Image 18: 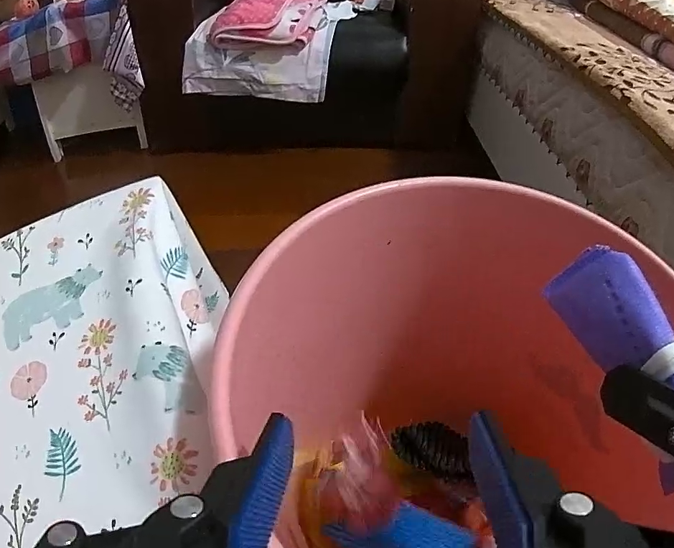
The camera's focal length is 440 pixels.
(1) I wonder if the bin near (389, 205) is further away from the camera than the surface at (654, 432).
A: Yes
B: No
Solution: A: Yes
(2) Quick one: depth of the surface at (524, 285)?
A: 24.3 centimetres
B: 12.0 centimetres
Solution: A: 24.3 centimetres
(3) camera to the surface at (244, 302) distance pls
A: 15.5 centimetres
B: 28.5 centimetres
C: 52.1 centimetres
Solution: A: 15.5 centimetres
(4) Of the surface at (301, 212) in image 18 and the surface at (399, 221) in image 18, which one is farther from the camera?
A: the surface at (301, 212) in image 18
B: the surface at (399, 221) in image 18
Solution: A: the surface at (301, 212) in image 18
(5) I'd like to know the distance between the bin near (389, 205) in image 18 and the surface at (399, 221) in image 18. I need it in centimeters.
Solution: 1.1 centimetres
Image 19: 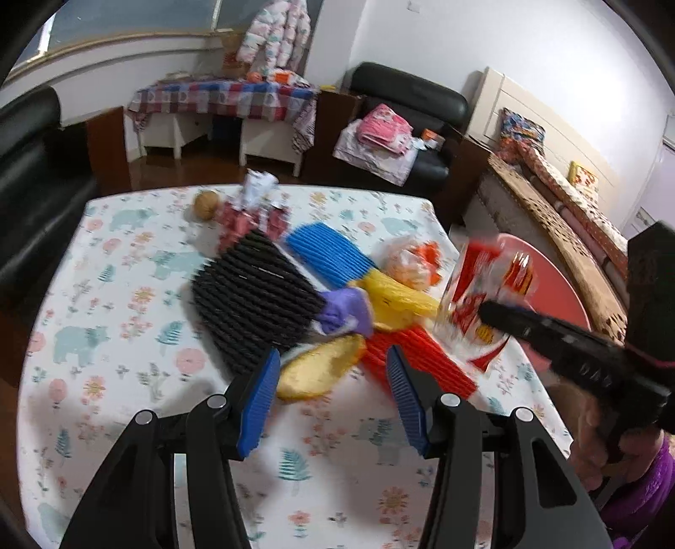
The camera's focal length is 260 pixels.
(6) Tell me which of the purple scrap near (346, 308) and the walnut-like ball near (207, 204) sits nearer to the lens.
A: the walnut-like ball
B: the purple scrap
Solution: B: the purple scrap
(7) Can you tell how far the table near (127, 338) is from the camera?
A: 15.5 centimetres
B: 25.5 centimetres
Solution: A: 15.5 centimetres
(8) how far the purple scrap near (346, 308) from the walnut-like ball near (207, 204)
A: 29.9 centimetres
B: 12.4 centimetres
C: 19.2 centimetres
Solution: C: 19.2 centimetres
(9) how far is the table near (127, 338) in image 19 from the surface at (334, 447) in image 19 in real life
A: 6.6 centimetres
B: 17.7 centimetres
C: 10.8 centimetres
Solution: B: 17.7 centimetres
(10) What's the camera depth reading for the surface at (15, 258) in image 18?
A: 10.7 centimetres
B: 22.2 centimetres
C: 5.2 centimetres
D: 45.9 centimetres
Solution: B: 22.2 centimetres
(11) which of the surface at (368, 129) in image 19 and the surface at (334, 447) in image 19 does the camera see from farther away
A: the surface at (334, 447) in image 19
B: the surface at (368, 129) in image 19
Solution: B: the surface at (368, 129) in image 19
